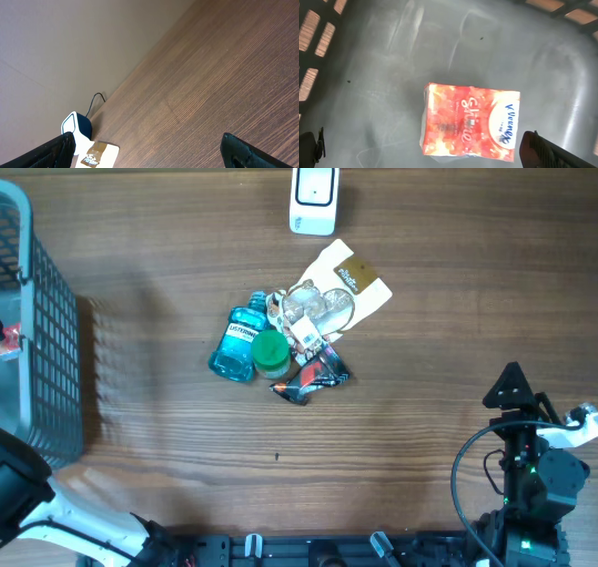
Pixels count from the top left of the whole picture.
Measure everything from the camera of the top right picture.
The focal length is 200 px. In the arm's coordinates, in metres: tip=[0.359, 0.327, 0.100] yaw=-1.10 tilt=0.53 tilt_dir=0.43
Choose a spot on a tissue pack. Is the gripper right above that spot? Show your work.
Tissue pack: at (470, 122)
Where the gripper would land: (415, 116)
Error right in the picture ≈ 0.039 m
Error up in the picture ≈ 0.002 m
Picture right, in the arm's axes = (cos(yaw), sin(yaw)) = (cos(-1.10), sin(-1.10)) = (0.454, -0.891)
Picture up, in the arm's axes = (-sin(yaw), cos(yaw)) = (0.891, 0.454)
Move = error right * picture right + error up * picture up = 0.039 * (0.454, -0.891) + 0.002 * (0.891, 0.454) = (0.019, -0.034) m
Goal = tip + move = (0.359, 0.327) + (0.019, -0.034) = (0.378, 0.293) m
Distance to move = sqrt(0.019^2 + (-0.034)^2) = 0.039 m
Lined up (within 0.02 m)? 0.039 >= 0.02, so no
